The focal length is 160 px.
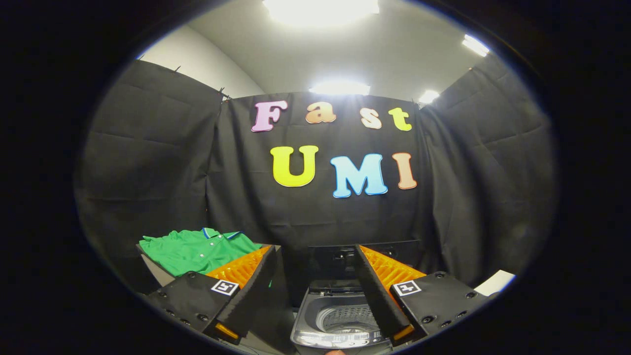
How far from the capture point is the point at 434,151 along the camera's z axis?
0.994m

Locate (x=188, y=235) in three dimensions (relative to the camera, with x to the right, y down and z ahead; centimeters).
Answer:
(-38.5, 17.4, 33.2)

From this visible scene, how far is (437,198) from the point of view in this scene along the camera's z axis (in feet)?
2.849

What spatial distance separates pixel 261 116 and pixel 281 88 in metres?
1.935

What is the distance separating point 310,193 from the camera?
40.68 inches

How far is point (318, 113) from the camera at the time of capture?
3.775ft

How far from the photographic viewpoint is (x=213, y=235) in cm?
35.4

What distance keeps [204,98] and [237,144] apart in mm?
532

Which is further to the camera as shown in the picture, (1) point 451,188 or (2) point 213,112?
(2) point 213,112

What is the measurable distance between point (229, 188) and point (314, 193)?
1.866 ft

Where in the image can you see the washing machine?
[337,315]

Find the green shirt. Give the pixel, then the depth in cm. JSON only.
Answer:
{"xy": [197, 250], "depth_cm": 27.4}

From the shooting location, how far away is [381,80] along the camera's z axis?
2.065 metres

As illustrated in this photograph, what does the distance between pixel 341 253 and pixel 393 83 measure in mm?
3077

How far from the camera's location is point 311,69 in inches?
76.23

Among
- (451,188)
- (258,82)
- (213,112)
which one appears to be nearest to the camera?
(451,188)

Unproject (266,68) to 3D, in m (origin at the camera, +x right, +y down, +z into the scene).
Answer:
(-0.829, -2.094, 1.797)

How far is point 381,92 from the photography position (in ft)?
7.969

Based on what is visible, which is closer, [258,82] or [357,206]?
[357,206]
